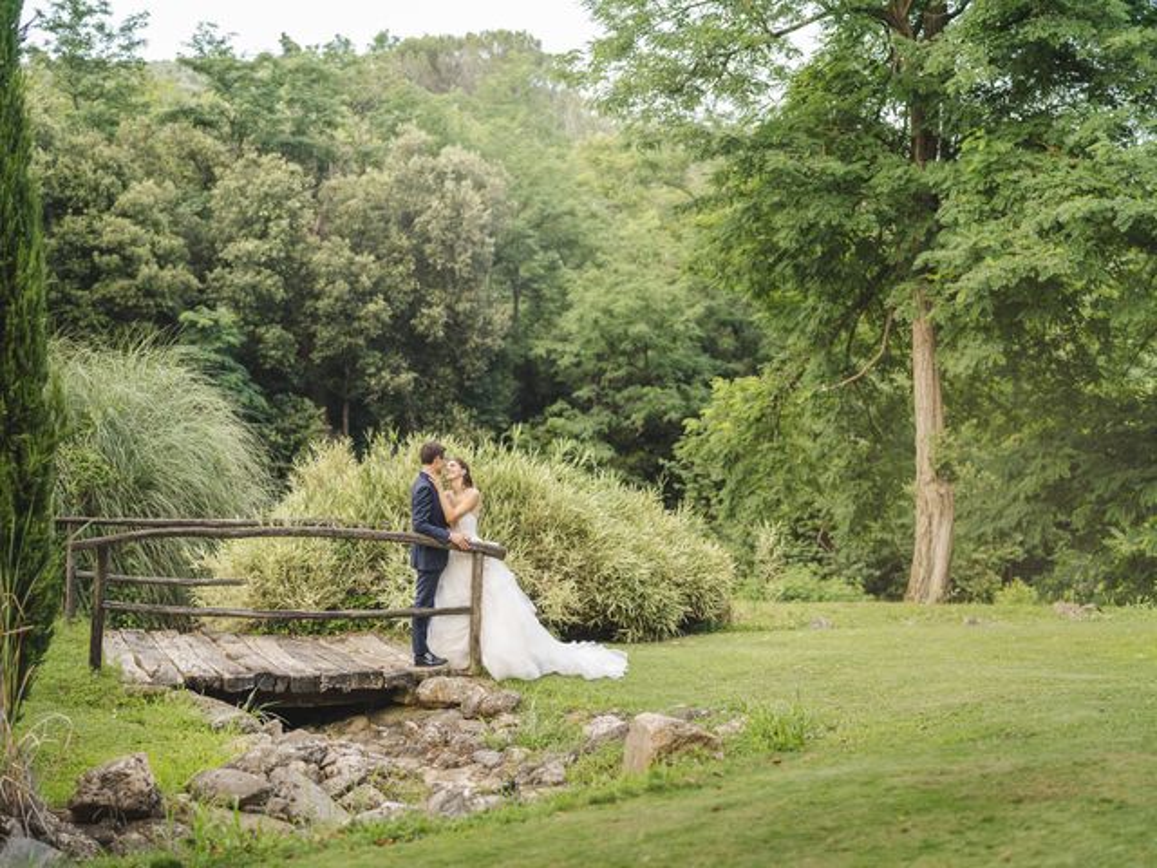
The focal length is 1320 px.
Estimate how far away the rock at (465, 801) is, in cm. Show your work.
Edge pixels: (427, 801), (503, 801)
Physical span: about 40.4 cm
Span in the image = 503 - 427 = 76 px
Distance = focal length * physical span / span in the image = 1320 * 40.4 / 76 = 701.7 cm
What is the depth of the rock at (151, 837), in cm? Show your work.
Edge pixels: (113, 838), (191, 835)
Physical span: about 38.0 cm
Span in the image = sqrt((191 - 113)^2 + (838 - 835)^2) = 78 px
Distance = focal length * physical span / span in the image = 1320 * 38.0 / 78 = 643.1 cm
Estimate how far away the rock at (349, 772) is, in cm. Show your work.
Edge pixels: (323, 787), (368, 757)
Physical span: about 33.1 cm
Span in the image = sqrt((368 - 323)^2 + (787 - 757)^2) = 54 px
Distance = focal length * physical span / span in the image = 1320 * 33.1 / 54 = 809.1 cm
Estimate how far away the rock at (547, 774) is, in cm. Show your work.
Edge pixels: (528, 774), (566, 774)
Physical span: about 21.9 cm
Span in the image = 566 - 528 = 38 px
Distance = focal length * physical span / span in the image = 1320 * 21.9 / 38 = 760.7 cm
